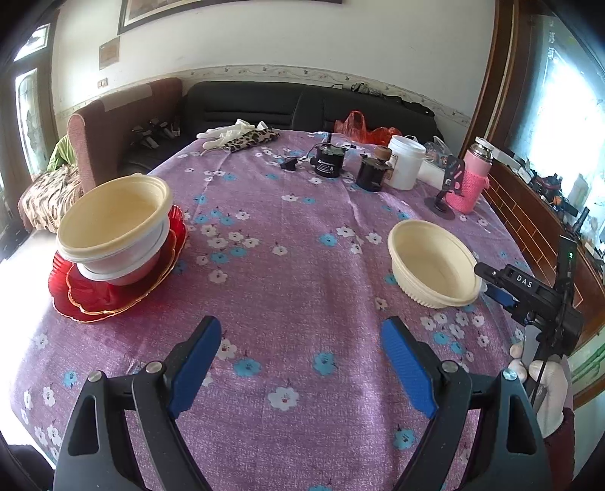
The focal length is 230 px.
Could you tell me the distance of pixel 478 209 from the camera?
48.1 cm

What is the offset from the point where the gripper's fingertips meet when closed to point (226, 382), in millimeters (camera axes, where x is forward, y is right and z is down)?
(44, -67, 78)

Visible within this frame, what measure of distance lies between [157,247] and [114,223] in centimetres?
9.8

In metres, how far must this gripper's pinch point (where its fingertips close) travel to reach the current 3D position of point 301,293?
0.125

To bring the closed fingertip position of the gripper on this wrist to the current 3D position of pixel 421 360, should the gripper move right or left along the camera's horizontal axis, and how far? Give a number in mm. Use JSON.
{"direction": "right", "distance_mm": 47}

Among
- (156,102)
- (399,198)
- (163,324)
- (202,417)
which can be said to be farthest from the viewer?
(156,102)

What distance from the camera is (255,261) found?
11.02 inches

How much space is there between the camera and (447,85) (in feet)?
3.789

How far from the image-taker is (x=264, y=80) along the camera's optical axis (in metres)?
1.322

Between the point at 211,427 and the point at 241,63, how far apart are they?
1919 mm

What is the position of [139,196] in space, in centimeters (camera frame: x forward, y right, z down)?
(23.6, -20.7, -7.3)

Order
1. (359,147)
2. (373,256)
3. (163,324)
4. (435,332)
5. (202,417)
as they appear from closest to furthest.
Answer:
(202,417)
(163,324)
(435,332)
(373,256)
(359,147)

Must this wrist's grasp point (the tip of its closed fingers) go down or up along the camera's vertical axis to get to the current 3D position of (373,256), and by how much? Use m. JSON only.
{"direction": "up", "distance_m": 0.032}

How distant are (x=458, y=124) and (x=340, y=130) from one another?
1.158 metres

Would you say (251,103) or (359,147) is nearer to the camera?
(359,147)

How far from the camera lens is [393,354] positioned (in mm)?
97

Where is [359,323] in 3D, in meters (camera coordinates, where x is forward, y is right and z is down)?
(0.236, 0.061, 0.073)

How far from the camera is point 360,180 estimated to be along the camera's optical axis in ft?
1.467

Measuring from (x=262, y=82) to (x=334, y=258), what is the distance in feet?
5.004

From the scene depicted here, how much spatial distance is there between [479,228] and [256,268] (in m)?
0.489

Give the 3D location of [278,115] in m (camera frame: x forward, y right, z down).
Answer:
(1.286, -0.152, -0.889)

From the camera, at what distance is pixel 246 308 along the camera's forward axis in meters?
0.233

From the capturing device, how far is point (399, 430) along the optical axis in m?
0.155

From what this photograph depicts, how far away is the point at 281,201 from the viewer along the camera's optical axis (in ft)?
1.212

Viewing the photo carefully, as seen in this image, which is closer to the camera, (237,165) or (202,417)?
(202,417)

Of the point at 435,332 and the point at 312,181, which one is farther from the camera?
the point at 312,181

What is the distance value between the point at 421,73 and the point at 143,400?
6.532ft
